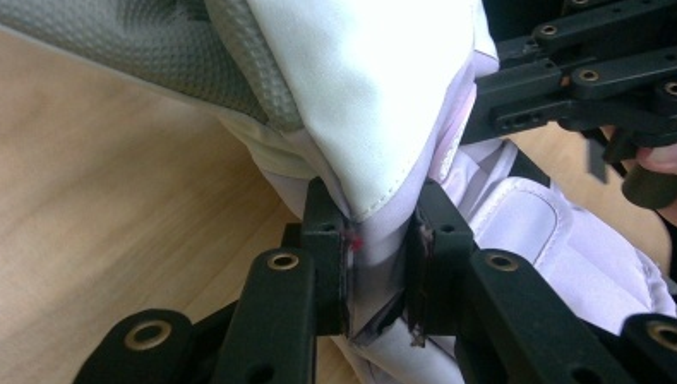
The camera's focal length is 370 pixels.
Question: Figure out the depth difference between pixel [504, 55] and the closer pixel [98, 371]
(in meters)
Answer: 0.085 meters

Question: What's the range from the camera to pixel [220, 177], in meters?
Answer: 0.177 meters

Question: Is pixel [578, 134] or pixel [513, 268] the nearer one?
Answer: Pixel [513, 268]

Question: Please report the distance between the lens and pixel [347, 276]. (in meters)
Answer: 0.087 meters

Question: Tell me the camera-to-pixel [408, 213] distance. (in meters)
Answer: 0.087 meters

